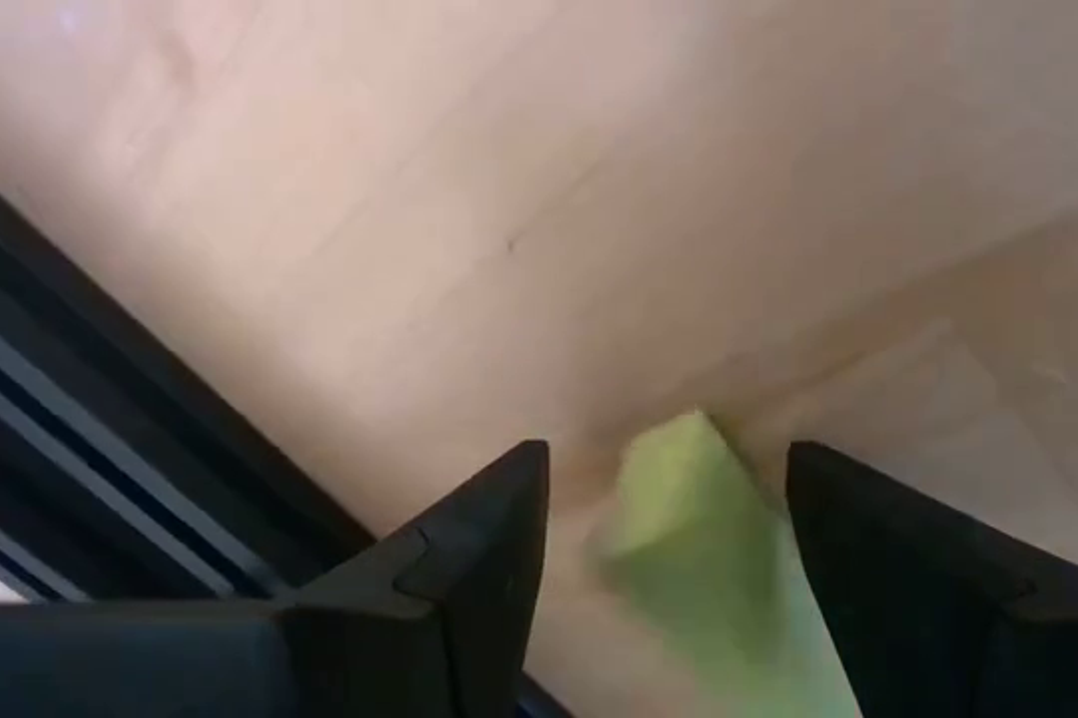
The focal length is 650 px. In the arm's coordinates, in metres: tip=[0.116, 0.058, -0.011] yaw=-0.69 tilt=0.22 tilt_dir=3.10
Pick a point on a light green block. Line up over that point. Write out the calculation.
Light green block: pixel (699, 549)
Going straight down, the gripper lands at: (664, 472)
Offset right in the image ~ 0.007 m
Offset up in the image ~ -0.016 m
Image right, in the arm's axes = (cos(yaw), sin(yaw)) = (cos(-0.69), sin(-0.69)) = (0.771, -0.637)
Image up, in the arm's axes = (-sin(yaw), cos(yaw)) = (0.637, 0.771)
Move = offset right * image right + offset up * image up = 0.007 * (0.771, -0.637) + (-0.016) * (0.637, 0.771) = (-0.005, -0.017) m
Goal = tip + move = (0.116, 0.058) + (-0.005, -0.017) = (0.111, 0.041) m
Length of the move = sqrt((-0.005)**2 + (-0.017)**2) = 0.018 m
Lined up before moving (within 0.02 m)? 0.018 < 0.02, so yes
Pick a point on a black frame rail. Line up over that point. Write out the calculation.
Black frame rail: pixel (122, 399)
Going straight down, the gripper lands at: (664, 472)
Offset right in the image ~ -0.103 m
Offset up in the image ~ 0.006 m
Image right, in the arm's axes = (cos(yaw), sin(yaw)) = (cos(-0.69), sin(-0.69)) = (0.771, -0.637)
Image up, in the arm's axes = (-sin(yaw), cos(yaw)) = (0.637, 0.771)
Move = offset right * image right + offset up * image up = -0.103 * (0.771, -0.637) + 0.006 * (0.637, 0.771) = (-0.076, 0.070) m
Goal = tip + move = (0.116, 0.058) + (-0.076, 0.070) = (0.040, 0.128) m
Length of the move = sqrt((-0.076)**2 + 0.070**2) = 0.103 m
Lined up before moving (within 0.02 m)? 0.103 >= 0.02, so no
